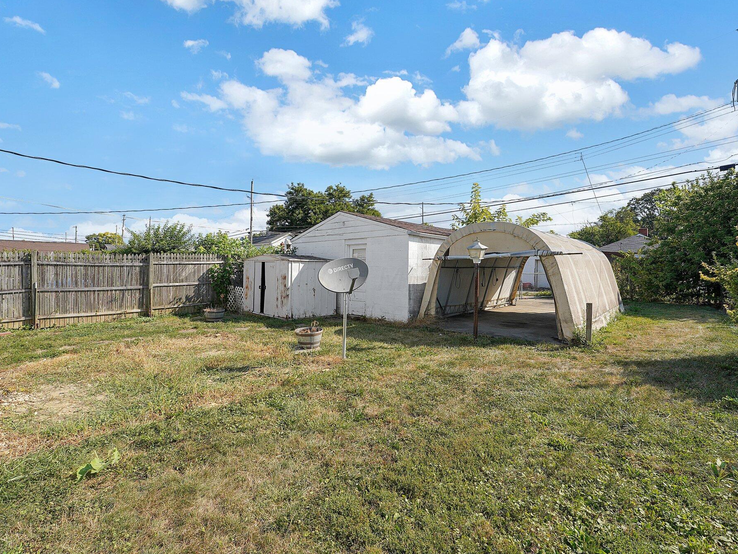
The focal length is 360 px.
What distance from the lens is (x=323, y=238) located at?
12922mm

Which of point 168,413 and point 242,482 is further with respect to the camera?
point 168,413

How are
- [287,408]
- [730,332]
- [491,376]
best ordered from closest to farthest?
[287,408], [491,376], [730,332]

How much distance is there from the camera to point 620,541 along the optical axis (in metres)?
2.38

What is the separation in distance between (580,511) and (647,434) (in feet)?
5.84

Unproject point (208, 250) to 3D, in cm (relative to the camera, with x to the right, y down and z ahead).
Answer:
(-686, -111, 1504)

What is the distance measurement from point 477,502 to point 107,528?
2620 mm

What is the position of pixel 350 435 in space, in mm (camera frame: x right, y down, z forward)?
(-204, 1661, 3740)

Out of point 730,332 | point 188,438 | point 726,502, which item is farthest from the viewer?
point 730,332

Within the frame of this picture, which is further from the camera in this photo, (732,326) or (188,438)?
(732,326)

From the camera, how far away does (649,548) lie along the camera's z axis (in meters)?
2.33

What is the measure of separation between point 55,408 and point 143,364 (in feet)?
5.88

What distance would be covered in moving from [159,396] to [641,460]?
5410mm

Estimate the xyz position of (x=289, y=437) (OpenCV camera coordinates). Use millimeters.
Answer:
(-831, 1653, 3674)

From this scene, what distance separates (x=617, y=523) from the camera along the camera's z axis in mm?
2560

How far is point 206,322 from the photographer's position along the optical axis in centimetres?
1037

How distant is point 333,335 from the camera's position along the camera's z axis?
8.82 metres

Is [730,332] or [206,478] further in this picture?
[730,332]

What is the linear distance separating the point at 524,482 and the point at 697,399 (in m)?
3.53

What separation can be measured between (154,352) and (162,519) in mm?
5173

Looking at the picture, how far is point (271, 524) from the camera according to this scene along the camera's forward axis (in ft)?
8.12

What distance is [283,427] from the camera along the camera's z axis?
12.8 feet

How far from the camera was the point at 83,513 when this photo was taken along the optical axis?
8.21 feet
